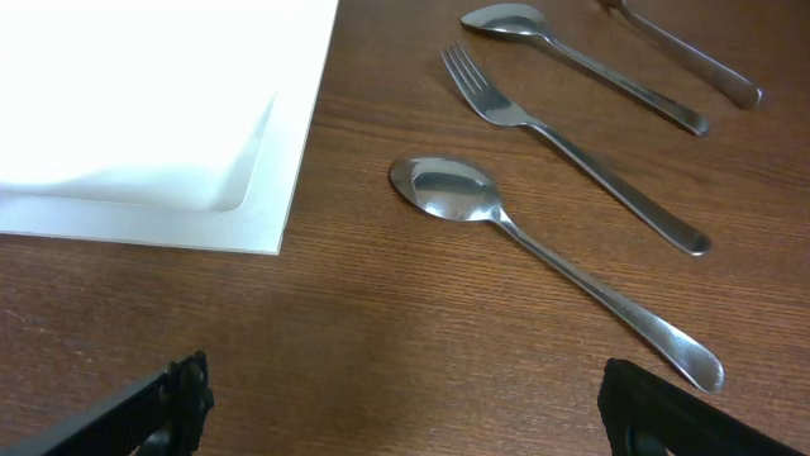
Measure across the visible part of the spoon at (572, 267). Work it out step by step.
Physical size ≈ 19.0 cm
Edge pixels: (405, 159), (721, 364)
Size in the image = √((721 − 405)² + (364 − 159)²) = 377 px
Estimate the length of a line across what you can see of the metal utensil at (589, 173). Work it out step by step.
Physical size ≈ 19.8 cm
Edge pixels: (444, 61), (696, 255)
Size in the image = √((696 − 444)² + (255 − 61)²) = 318 px
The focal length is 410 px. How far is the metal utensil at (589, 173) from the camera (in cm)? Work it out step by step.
Depth = focal length × physical size / size in the image = 410 × 19.8 / 318 = 25.5 cm
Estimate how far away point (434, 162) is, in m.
0.24
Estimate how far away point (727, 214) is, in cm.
24.2
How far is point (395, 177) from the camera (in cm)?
23.5
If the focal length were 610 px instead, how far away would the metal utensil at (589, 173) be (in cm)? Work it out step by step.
Depth = focal length × physical size / size in the image = 610 × 19.8 / 318 = 38.0 cm
